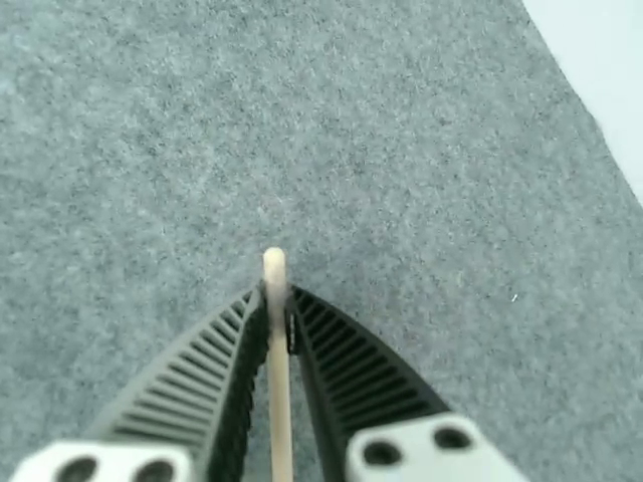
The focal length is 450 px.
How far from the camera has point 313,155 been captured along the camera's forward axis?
0.204 meters

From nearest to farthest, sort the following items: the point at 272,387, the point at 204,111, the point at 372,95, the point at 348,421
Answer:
the point at 348,421
the point at 272,387
the point at 204,111
the point at 372,95

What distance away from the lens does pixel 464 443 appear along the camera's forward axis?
0.076 meters

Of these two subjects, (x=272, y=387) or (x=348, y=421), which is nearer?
(x=348, y=421)

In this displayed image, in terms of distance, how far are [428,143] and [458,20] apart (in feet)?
0.296

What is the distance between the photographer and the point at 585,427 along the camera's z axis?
0.245 metres

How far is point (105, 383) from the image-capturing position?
0.482 ft

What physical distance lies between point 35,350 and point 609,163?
0.339m

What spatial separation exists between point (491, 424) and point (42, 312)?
0.194m

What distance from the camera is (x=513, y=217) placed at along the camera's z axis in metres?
0.255

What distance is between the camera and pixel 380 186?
217mm

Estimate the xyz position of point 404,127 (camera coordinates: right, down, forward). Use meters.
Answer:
(0.043, -0.059, 0.233)

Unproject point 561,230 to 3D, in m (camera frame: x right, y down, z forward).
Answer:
(0.143, -0.007, 0.271)

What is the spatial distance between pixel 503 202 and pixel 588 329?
0.296 ft

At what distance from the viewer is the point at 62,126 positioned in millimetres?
158

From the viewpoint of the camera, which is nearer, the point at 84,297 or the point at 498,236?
the point at 84,297

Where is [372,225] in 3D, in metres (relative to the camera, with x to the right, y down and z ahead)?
(0.024, -0.008, 0.210)

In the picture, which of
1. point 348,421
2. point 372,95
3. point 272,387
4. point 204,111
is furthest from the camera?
point 372,95

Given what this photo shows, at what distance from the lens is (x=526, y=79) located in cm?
28.7

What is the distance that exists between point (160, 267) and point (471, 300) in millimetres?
149

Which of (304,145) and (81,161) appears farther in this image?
(304,145)

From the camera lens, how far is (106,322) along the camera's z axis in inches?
5.94

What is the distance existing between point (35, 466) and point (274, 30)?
193 mm
